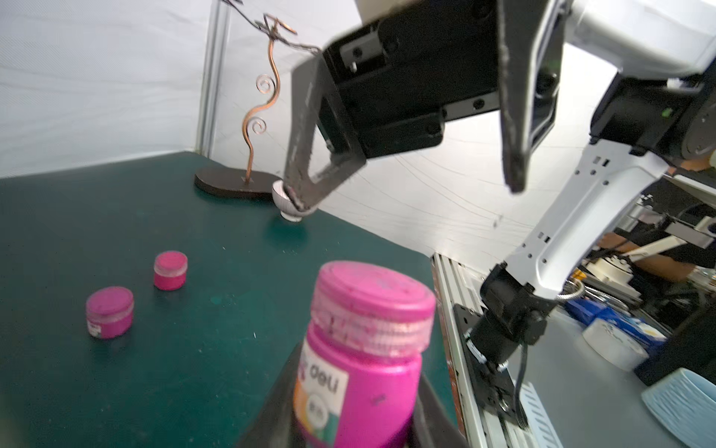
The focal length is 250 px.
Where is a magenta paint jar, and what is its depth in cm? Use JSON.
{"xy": [366, 341], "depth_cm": 5.9}
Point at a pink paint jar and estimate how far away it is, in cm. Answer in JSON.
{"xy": [110, 304], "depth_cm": 23.9}
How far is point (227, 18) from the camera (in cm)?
61.6
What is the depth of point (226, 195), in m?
0.546
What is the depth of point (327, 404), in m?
0.060
